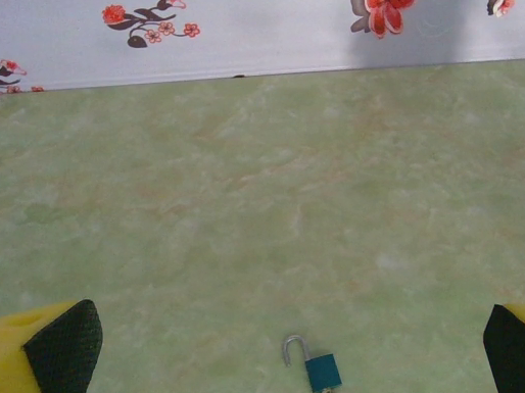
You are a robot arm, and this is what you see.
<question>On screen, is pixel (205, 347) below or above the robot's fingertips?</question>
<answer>Below.</answer>
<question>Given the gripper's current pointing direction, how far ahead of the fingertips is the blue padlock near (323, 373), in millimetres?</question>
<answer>About 136 millimetres.</answer>
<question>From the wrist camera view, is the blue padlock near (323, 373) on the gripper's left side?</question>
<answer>Nope.</answer>
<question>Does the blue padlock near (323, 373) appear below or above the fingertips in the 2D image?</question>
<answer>Below.</answer>
